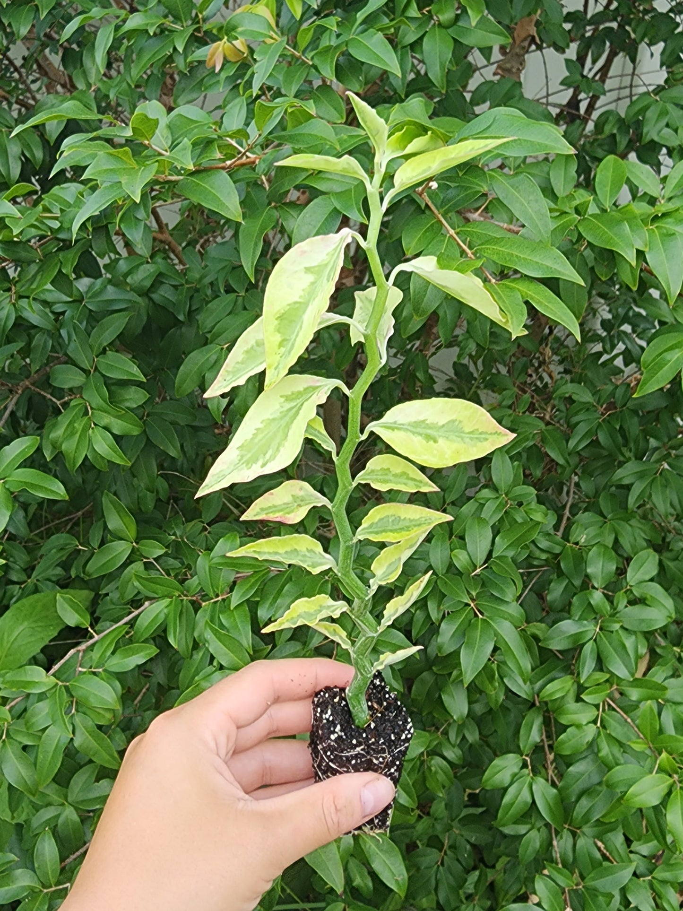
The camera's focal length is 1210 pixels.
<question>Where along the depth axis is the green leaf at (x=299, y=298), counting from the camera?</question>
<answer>approx. 16.8 in</answer>
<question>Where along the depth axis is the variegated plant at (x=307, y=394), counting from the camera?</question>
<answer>approx. 18.3 in</answer>
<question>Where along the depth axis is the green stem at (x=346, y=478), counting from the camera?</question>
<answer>approx. 19.3 in</answer>
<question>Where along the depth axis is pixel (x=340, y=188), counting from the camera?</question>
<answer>approx. 23.4 in</answer>
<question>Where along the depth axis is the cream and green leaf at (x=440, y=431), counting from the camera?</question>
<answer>approx. 18.5 in</answer>
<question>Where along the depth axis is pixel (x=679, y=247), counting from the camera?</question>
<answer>approx. 23.7 in</answer>
